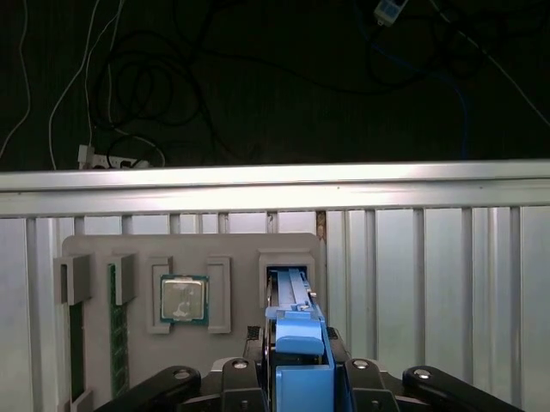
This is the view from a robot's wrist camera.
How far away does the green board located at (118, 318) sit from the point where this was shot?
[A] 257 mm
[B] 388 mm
A
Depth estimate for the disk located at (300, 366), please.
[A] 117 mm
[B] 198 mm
A
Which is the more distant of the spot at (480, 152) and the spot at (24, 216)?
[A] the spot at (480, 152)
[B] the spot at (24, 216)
A
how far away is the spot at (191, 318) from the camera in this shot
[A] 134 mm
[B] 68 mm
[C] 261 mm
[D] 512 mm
C
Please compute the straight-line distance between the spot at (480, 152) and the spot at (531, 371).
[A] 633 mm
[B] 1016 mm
B
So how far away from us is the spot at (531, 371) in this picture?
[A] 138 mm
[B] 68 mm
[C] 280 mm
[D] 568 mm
C
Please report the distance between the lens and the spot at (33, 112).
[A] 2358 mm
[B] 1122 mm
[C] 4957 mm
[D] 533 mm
B
